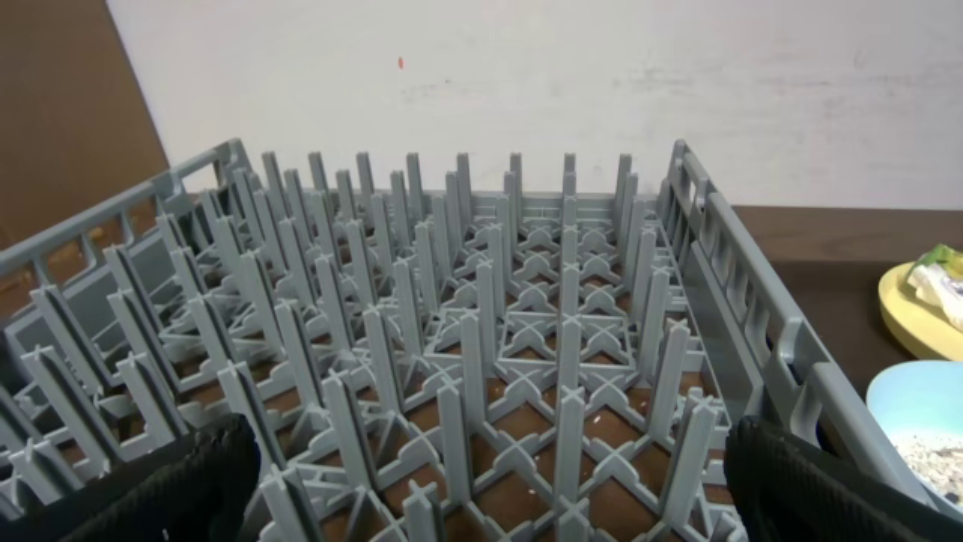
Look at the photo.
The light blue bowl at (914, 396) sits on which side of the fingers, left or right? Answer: From what I can see, right.
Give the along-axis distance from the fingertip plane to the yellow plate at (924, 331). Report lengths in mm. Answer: 234mm ahead.
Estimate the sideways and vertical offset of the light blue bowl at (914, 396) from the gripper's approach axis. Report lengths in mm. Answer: Move the gripper 251mm to the right and 118mm down.
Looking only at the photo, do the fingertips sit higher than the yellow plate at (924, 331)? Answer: No.
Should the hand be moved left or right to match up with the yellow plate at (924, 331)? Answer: Right, no doubt.
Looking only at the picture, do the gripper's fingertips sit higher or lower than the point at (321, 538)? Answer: In the picture, the gripper's fingertips appear higher than the point at (321, 538).
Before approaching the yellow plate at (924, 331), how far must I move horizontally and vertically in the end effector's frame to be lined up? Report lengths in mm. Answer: To line the gripper up with the yellow plate at (924, 331) in its own frame, it should move 327mm to the right and 126mm down.
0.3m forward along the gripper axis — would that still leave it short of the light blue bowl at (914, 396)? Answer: No.
